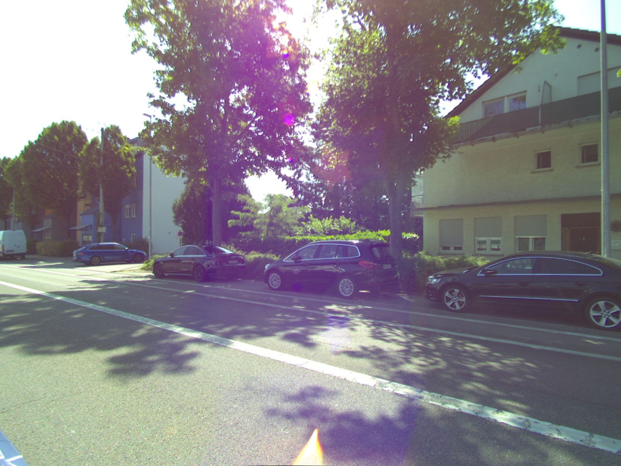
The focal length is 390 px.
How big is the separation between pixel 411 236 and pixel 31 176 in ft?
119

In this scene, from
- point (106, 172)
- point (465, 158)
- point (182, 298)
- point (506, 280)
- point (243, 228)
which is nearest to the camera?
point (506, 280)

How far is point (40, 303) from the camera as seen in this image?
8.80 m

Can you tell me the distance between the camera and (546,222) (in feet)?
55.9

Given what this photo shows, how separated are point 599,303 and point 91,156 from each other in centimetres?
3450

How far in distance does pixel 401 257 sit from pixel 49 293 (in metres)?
10.8

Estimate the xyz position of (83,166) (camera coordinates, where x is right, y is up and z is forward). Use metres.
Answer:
(-19.16, 5.49, 31.70)

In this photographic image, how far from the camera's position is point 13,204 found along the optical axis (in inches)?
1741

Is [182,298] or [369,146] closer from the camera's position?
[182,298]

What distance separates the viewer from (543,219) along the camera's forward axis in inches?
673

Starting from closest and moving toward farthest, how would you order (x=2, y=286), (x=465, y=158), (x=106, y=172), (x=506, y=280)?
1. (x=506, y=280)
2. (x=2, y=286)
3. (x=465, y=158)
4. (x=106, y=172)

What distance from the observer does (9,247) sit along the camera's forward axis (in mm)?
33422

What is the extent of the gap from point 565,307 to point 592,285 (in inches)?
23.6

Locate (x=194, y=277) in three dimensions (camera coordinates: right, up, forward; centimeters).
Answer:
(-461, -172, 1512)

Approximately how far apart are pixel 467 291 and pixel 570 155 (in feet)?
36.7

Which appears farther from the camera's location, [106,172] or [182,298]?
[106,172]

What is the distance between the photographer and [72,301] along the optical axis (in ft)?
29.8

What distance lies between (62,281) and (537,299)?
1550 cm

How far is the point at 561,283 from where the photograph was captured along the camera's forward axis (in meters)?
7.71

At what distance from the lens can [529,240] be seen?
17.5 meters

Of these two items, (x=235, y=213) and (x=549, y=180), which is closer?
(x=549, y=180)

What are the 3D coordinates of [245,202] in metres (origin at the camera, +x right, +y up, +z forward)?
(-4.39, 1.97, 25.99)

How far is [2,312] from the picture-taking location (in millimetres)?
7537
